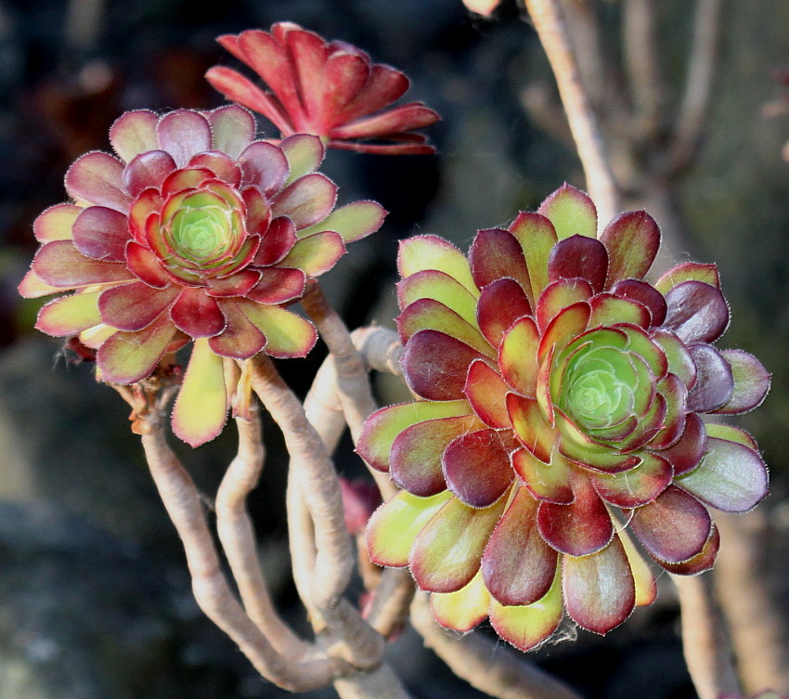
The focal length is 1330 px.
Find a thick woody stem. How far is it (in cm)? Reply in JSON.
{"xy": [323, 523], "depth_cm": 42.8}
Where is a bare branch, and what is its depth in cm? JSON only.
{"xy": [212, 575], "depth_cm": 44.1}
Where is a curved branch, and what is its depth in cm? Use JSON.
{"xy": [246, 538], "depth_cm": 45.9}
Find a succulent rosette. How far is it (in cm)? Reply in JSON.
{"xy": [558, 422], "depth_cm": 37.0}
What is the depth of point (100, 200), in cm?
38.8
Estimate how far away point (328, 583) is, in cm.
44.2
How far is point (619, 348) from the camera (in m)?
0.37
